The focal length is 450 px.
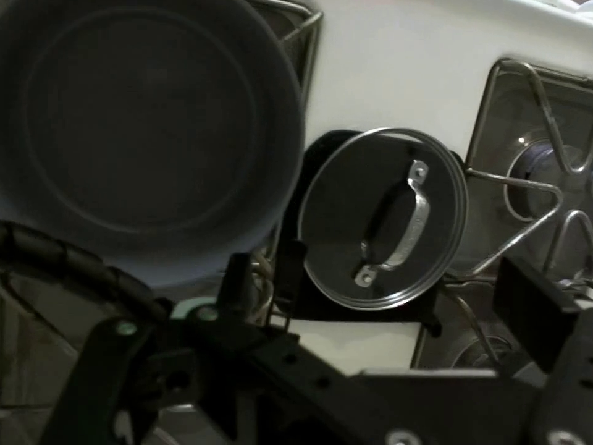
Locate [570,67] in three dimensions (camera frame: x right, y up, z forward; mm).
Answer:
(263, 149, 441)

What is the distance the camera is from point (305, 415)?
7.9 centimetres

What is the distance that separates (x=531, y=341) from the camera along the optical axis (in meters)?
0.138

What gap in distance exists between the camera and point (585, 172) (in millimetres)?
454

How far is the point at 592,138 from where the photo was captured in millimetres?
460

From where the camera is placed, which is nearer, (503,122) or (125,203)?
(125,203)

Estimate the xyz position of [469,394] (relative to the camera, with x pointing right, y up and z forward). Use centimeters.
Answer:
(3.4, -3.4, 9.0)

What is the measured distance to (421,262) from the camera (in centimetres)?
43.7

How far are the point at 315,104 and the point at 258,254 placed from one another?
13.4 centimetres

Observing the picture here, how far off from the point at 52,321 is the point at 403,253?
0.282 meters

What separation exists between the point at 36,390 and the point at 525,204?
1.580 feet

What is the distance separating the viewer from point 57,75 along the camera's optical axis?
0.887 ft

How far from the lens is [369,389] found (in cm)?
8.0

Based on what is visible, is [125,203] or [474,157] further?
[474,157]

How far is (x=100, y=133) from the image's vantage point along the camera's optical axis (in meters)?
0.299

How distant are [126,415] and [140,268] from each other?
0.714ft

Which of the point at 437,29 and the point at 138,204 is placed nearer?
the point at 138,204
